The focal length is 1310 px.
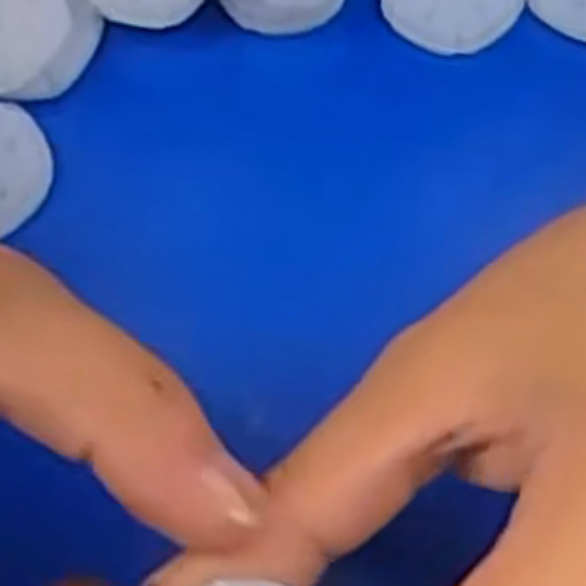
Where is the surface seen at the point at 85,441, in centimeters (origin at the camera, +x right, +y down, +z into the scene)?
(-3.4, 2.4, 22.3)

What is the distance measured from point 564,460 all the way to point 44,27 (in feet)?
0.692

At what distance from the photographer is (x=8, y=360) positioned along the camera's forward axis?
0.742ft

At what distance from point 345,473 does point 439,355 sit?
0.087 ft

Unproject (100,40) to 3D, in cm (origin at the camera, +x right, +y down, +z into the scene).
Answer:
(-5.3, -7.0, 36.1)

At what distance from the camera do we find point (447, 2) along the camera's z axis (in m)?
0.352

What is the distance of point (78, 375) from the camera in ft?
0.738

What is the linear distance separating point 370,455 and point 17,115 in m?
0.167

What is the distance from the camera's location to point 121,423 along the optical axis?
8.76 inches

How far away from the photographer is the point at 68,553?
285 mm

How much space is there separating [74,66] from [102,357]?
0.506 feet

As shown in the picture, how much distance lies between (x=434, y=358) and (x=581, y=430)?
0.129 ft

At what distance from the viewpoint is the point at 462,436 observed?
0.228 meters

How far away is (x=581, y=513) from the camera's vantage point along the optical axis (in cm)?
19.4

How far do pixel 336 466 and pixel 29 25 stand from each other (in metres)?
0.177

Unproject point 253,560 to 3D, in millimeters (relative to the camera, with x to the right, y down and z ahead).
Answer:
(-6, 45, 231)

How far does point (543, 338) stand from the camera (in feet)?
0.752

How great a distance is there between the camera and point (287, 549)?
0.230 meters
